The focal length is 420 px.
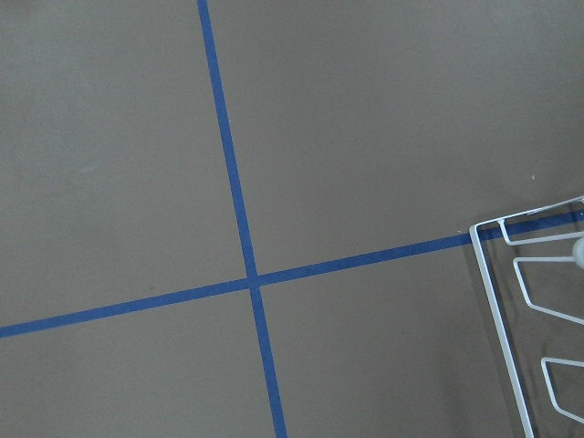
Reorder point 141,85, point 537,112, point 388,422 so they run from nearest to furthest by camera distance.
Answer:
1. point 388,422
2. point 537,112
3. point 141,85

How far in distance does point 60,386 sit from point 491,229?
43.7 cm

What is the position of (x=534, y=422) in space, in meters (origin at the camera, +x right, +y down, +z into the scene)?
(0.215, 0.180, 0.374)

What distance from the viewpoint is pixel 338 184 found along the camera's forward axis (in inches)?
16.26

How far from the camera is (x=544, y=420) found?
37.3cm

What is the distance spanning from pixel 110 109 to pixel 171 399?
0.296 meters

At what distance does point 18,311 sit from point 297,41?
390mm

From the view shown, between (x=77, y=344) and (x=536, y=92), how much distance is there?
50.9 cm

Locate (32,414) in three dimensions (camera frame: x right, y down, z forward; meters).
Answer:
(-0.251, 0.187, 0.406)

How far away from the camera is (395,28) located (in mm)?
428

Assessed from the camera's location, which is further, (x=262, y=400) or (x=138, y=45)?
(x=138, y=45)

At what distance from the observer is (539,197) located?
1.307 feet

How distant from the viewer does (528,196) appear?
0.399 meters

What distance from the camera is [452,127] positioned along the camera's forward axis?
41.2cm

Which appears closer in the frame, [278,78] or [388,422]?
[388,422]

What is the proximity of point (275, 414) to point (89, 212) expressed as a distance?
268 mm

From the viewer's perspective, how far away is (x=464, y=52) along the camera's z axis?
42.0 cm

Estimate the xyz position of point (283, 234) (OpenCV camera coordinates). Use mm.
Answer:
(-8, 14, 411)

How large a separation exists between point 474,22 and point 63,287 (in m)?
0.488

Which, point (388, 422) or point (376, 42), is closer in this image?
point (388, 422)

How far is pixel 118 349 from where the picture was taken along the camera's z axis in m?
0.408

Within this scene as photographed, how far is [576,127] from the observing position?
404mm

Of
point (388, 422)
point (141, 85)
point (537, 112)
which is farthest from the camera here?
point (141, 85)
